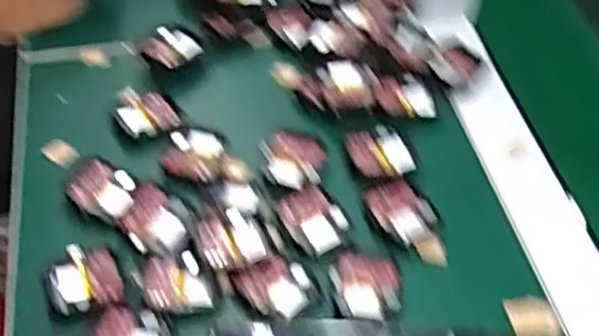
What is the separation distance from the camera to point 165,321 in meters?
0.412

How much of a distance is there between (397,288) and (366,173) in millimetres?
87

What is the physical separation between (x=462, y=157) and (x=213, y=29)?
0.212 m

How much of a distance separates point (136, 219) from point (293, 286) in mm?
101

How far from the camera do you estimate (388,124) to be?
0.519 m

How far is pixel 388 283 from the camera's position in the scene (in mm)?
435

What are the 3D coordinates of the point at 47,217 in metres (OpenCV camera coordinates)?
(-0.156, 0.031, 0.466)

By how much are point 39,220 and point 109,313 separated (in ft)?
0.291

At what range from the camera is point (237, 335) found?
407mm

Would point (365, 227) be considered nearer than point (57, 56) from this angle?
Yes

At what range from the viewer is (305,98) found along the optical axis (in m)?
0.552

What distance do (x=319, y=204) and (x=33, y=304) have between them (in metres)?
0.177

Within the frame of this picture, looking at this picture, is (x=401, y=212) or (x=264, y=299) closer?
(x=264, y=299)

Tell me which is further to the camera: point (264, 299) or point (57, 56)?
point (57, 56)

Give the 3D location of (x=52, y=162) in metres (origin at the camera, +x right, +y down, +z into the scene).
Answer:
(-0.162, -0.004, 0.495)

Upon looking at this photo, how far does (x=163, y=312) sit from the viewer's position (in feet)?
1.366

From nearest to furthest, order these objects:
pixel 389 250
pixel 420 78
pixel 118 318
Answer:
pixel 118 318, pixel 389 250, pixel 420 78

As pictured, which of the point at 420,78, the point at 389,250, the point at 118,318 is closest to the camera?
the point at 118,318

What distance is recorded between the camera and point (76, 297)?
42.4 centimetres

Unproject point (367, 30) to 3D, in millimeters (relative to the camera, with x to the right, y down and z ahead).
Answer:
(49, -101, 571)

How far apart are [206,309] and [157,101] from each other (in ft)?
0.546

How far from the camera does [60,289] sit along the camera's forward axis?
429mm

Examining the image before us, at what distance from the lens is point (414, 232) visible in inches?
18.31
